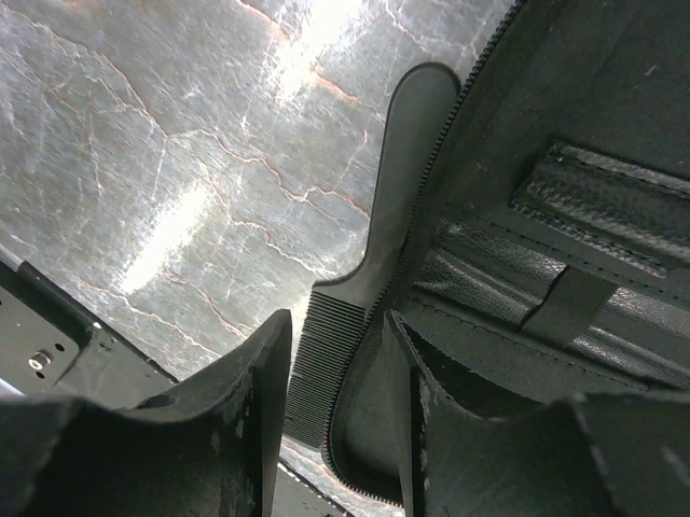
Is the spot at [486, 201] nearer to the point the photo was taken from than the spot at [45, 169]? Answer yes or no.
yes

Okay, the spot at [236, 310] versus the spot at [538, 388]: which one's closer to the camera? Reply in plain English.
Closer: the spot at [538, 388]

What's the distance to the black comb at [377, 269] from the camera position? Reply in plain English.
About 16.4 centimeters from the camera.

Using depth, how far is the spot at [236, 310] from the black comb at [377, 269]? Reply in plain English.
Roughly 7.5 centimeters in a straight line.

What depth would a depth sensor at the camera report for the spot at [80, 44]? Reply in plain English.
Maybe 14.8 centimeters.

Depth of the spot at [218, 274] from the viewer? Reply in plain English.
18.8 centimeters.

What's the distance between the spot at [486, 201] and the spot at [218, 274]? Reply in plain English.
roughly 11.8 centimeters

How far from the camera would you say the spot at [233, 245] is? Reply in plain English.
Approximately 17.7 centimeters.

